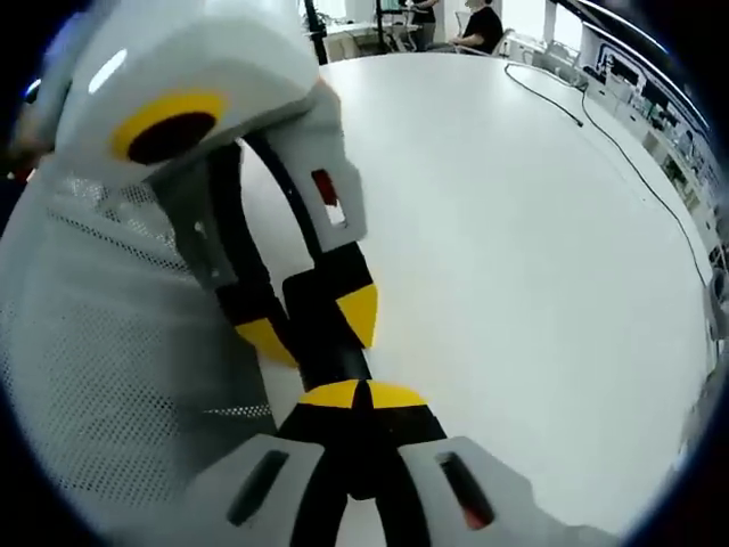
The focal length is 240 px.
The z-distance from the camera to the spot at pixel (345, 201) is 95 millimetres.
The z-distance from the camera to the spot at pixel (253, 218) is 211 millimetres.
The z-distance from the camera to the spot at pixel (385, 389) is 94 millimetres.
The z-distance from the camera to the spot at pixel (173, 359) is 150 millimetres.
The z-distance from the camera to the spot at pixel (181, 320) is 167 millimetres.
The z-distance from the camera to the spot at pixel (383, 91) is 317 millimetres.
